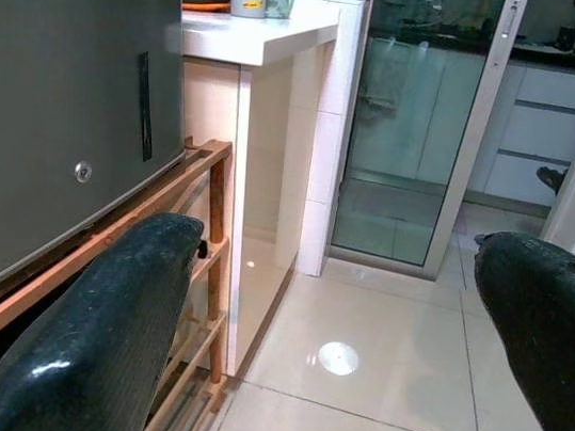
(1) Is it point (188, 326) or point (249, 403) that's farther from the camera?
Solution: point (249, 403)
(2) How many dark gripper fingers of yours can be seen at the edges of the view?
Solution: Two dark gripper fingers can be seen.
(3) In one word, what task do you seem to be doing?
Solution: Navigating
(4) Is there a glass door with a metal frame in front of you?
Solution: Yes, there is.
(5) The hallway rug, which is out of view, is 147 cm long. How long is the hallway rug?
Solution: The hallway rug is 147 cm long.
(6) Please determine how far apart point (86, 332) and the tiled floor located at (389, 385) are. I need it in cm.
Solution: roughly 110.0 cm
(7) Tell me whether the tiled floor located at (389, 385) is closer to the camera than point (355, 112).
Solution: yes
